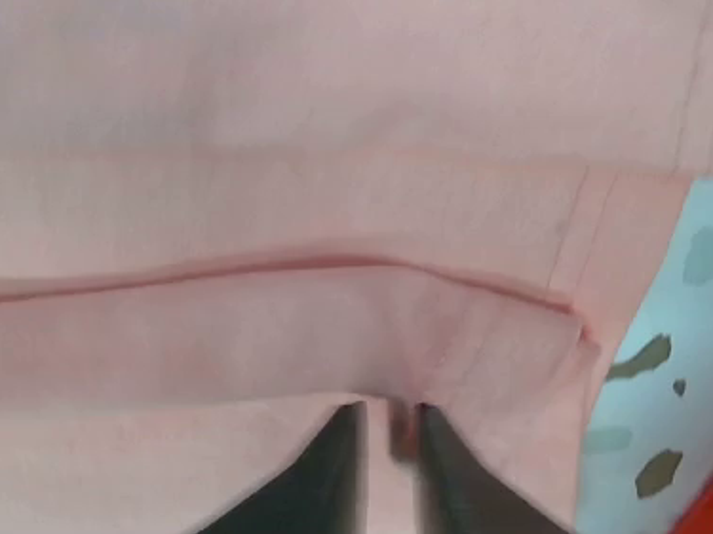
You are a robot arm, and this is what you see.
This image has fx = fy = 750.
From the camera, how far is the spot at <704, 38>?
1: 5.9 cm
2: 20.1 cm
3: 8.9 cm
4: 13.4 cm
4
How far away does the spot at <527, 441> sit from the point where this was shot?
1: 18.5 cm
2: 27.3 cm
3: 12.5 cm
1
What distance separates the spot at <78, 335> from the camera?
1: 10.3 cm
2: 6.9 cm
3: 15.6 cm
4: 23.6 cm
3
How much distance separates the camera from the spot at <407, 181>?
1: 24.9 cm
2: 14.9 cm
2
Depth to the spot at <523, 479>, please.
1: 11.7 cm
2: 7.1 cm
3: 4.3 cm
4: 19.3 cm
4
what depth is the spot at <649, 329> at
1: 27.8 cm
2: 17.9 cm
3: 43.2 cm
2
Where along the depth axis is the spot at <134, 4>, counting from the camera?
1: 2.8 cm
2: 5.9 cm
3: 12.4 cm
3
